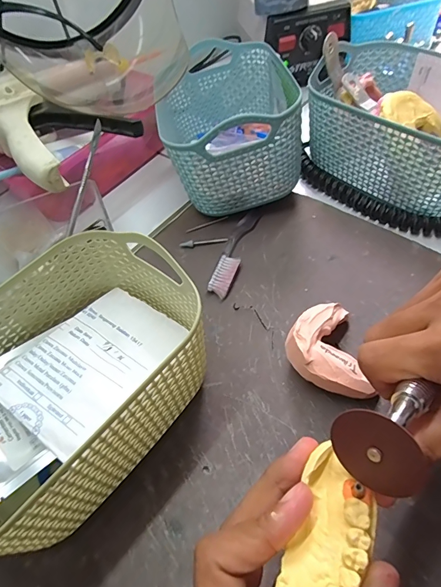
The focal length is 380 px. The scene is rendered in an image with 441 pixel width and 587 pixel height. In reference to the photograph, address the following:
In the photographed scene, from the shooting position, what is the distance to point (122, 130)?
1.129 feet

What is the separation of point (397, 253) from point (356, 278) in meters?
0.04

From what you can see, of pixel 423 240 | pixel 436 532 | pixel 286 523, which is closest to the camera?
pixel 286 523

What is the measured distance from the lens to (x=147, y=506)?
0.730 feet

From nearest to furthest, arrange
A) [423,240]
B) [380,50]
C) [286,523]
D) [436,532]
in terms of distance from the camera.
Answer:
[286,523] → [436,532] → [423,240] → [380,50]

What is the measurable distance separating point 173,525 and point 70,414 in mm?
87

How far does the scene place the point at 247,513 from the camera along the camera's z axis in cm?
15.9

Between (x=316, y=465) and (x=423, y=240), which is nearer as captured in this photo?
(x=316, y=465)

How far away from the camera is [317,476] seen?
15.8 centimetres

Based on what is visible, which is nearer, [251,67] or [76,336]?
[76,336]

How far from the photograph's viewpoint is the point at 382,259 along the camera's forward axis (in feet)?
1.02

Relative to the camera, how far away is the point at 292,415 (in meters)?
0.25

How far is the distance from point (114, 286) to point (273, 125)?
16.8cm

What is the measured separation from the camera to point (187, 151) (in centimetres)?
29.0

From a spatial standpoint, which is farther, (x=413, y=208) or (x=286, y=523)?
(x=413, y=208)

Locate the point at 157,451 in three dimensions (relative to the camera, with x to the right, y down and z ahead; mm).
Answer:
(-40, 99, 239)

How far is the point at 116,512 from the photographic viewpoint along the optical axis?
22.0 cm

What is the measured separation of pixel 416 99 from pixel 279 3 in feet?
0.69

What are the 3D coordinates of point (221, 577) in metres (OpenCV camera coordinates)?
(0.000, 0.100, 0.134)

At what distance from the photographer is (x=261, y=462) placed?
23.2 centimetres

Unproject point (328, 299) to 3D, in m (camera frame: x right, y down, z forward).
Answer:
(0.084, 0.005, 0.295)

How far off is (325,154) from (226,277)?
161mm

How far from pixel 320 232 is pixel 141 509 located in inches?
9.97
